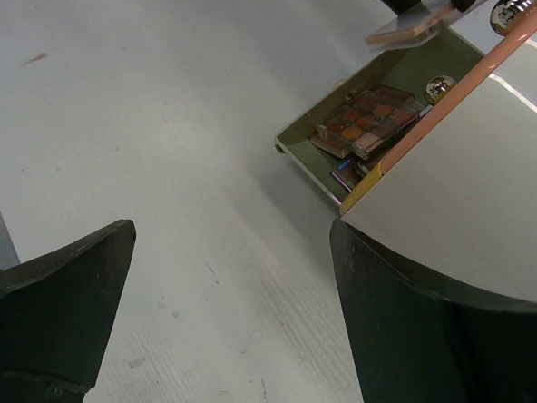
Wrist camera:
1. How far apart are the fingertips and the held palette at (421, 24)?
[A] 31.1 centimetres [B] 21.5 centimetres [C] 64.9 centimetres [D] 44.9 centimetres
B
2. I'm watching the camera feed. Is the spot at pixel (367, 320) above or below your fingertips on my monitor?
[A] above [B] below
B
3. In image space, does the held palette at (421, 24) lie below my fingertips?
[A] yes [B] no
B
